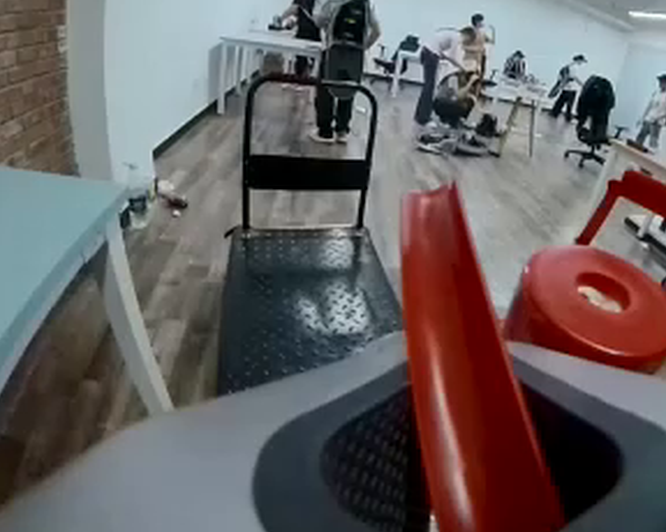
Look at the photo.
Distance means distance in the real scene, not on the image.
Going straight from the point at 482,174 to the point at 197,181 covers 2.206m.
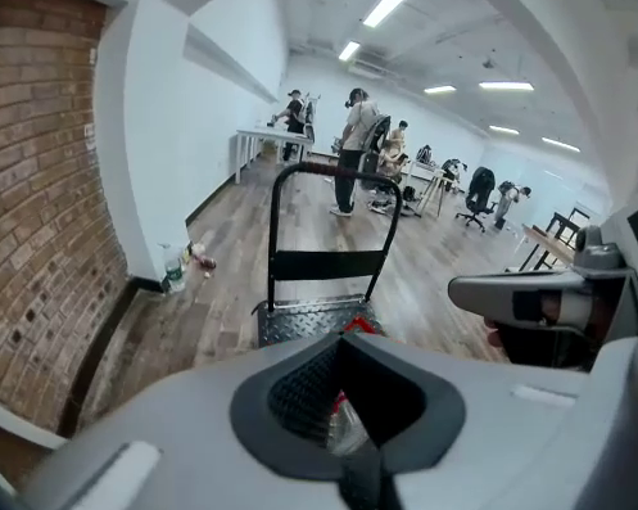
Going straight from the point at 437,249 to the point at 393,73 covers 5.016m.
